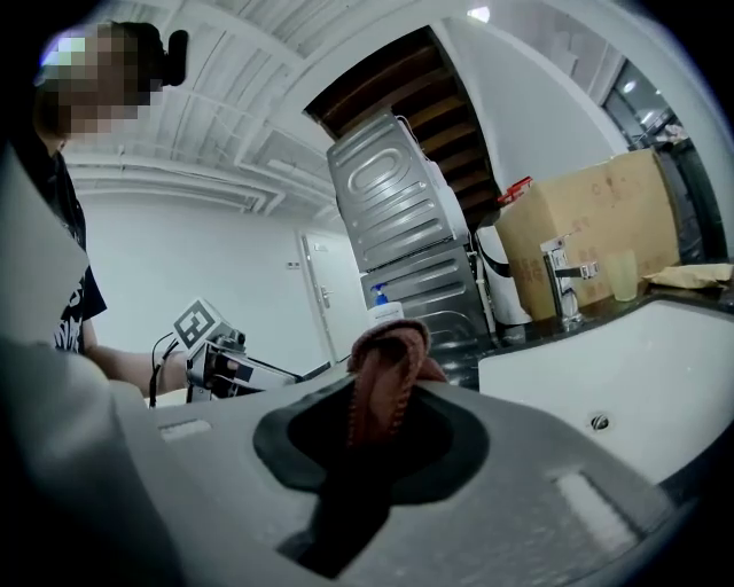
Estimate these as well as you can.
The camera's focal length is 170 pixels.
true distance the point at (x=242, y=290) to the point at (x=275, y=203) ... 1.2 metres
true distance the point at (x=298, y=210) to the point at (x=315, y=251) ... 0.8 metres
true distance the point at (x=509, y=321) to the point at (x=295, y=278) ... 2.4 metres
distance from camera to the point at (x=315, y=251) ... 2.6 metres
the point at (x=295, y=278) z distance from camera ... 2.3 metres
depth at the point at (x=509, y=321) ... 1.0 metres
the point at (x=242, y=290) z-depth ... 1.6 metres
